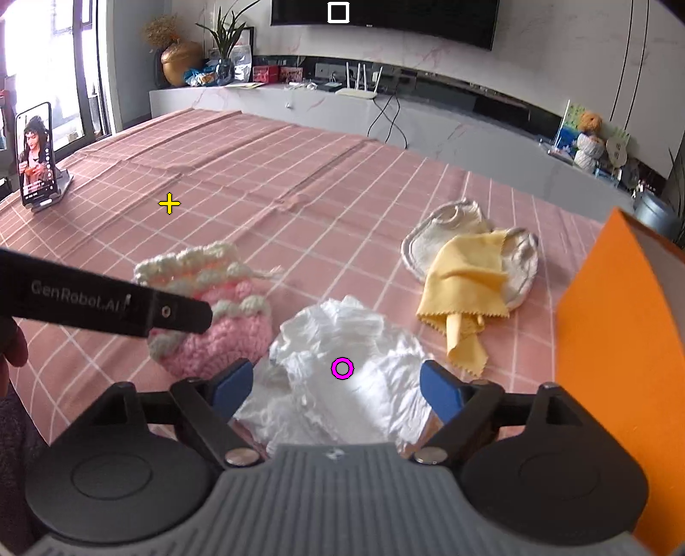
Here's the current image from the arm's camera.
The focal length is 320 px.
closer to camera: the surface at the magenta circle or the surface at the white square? the surface at the magenta circle
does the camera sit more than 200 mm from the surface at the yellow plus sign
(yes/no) yes
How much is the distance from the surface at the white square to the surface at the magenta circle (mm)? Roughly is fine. 1820 mm
